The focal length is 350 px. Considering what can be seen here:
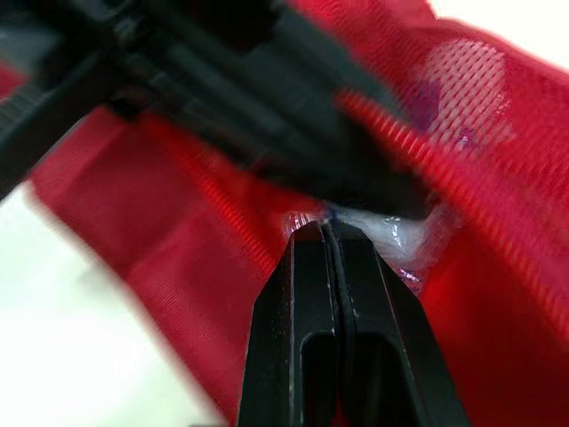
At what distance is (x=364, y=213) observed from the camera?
0.301 feet

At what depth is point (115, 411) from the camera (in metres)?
0.112

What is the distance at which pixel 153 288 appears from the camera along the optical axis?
0.389 feet

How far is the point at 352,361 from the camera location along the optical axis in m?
0.058

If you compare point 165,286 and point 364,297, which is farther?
point 165,286

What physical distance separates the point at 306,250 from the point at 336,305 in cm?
1.4

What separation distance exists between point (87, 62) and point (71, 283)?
86 millimetres

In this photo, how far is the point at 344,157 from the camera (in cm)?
7.7

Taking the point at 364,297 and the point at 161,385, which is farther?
the point at 161,385

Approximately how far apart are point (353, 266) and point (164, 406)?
8.4 cm

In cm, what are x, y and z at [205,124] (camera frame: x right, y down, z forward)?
(-1.8, -2.0, 7.8)

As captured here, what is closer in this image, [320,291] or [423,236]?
[320,291]

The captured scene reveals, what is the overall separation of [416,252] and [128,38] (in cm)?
8.3

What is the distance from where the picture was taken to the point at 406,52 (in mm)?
115

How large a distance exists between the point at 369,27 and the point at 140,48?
0.266 feet

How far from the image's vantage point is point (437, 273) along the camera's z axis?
0.089 metres

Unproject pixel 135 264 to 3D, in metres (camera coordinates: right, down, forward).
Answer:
(-0.053, 0.018, 0.122)

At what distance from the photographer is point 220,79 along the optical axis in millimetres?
74

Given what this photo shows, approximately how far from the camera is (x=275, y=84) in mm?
73

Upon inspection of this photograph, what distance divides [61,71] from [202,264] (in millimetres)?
65

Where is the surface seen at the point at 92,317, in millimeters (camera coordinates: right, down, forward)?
(-69, 37, 123)
